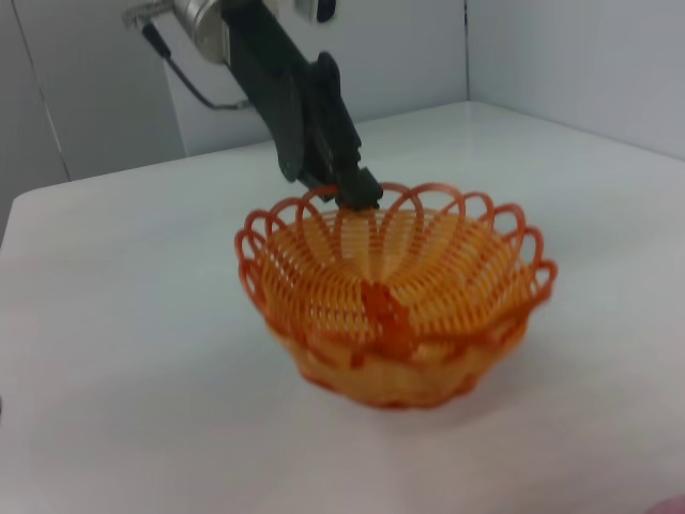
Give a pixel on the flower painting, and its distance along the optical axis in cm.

I can't see the flower painting here.

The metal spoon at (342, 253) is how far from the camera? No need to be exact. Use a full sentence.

This photo doesn't show any metal spoon.

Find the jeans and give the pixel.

No jeans in view, so I can't say.

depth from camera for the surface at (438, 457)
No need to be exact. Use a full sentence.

From the lens, the surface at (438, 457) is about 29 cm away.

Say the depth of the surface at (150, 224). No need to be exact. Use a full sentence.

The distance between the lens and the surface at (150, 224) is 60 cm.

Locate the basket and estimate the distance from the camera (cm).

(396, 300), 37 cm

